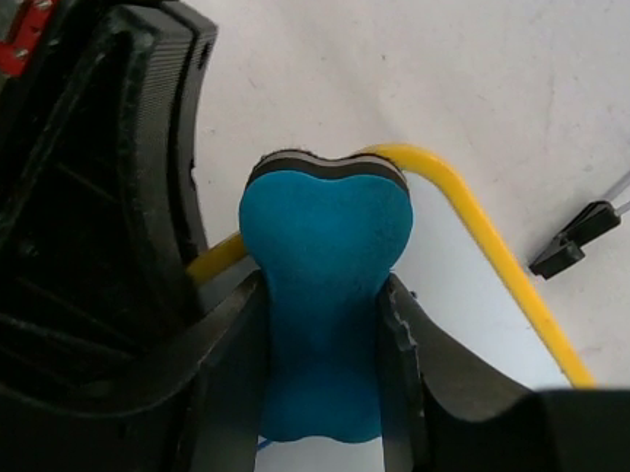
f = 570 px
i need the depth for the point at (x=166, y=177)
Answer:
approx. 13.8 cm
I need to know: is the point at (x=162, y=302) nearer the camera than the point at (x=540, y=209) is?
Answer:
yes
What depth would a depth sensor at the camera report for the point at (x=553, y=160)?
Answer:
approx. 40.6 cm
